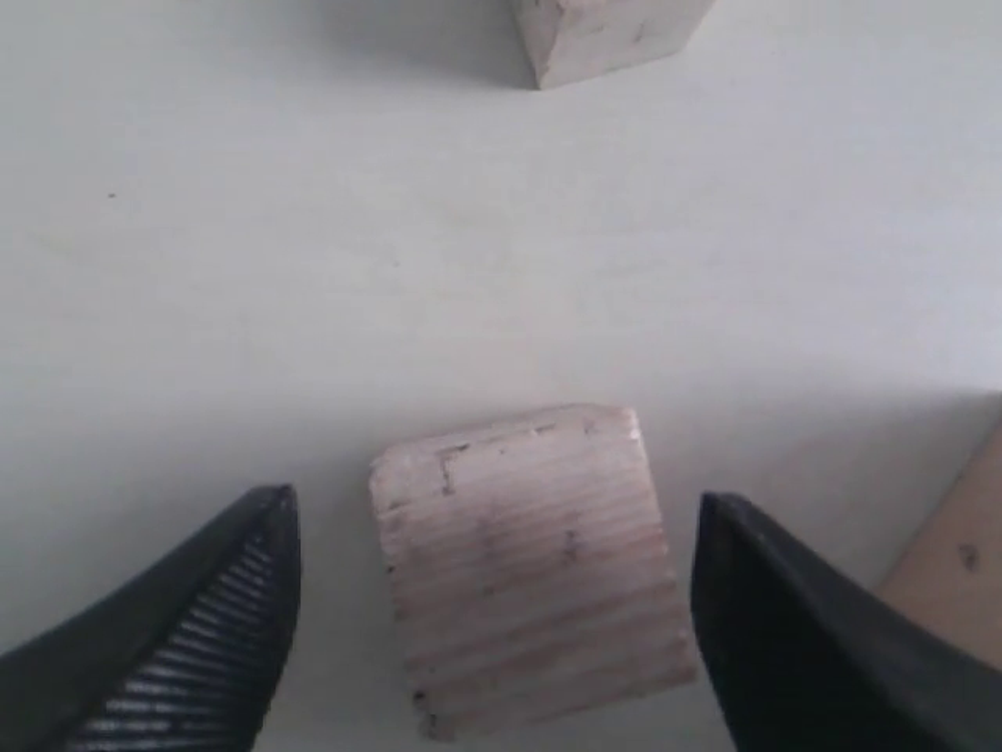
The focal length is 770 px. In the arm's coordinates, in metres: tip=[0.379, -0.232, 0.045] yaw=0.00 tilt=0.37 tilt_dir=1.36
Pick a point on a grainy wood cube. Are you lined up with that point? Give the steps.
Grainy wood cube: pixel (534, 564)
Where the gripper would land: (499, 519)
Offset right in the image ≈ 0.006 m
Offset up in the image ≈ -0.008 m
Image right, in the arm's axes = (cos(yaw), sin(yaw)) = (cos(0.00), sin(0.00)) = (1.000, 0.000)
Image up, in the arm's axes = (-sin(yaw), cos(yaw)) = (0.000, 1.000)
Move = offset right × image right + offset up × image up = 0.006 × (1.000, 0.000) + (-0.008) × (0.000, 1.000) = (0.006, -0.008) m
Target = tip + move = (0.379, -0.232) + (0.006, -0.008) = (0.385, -0.240) m
Length of the move = √(0.006² + (-0.008)²) = 0.010 m
Lined up (within 0.02 m)? 0.010 < 0.02, so yes
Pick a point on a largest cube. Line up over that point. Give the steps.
Largest cube: pixel (609, 32)
Where the gripper would land: (499, 519)
Offset right in the image ≈ 0.027 m
Offset up in the image ≈ 0.100 m
Image right, in the arm's axes = (cos(yaw), sin(yaw)) = (cos(0.00), sin(0.00)) = (1.000, 0.000)
Image up, in the arm's axes = (-sin(yaw), cos(yaw)) = (0.000, 1.000)
Move = offset right × image right + offset up × image up = 0.027 × (1.000, 0.000) + 0.100 × (0.000, 1.000) = (0.027, 0.100) m
Target = tip + move = (0.379, -0.232) + (0.027, 0.100) = (0.406, -0.132) m
Length of the move = √(0.027² + 0.100²) = 0.104 m
Already lined up (within 0.02 m)? 0.104 ≥ 0.02, so no
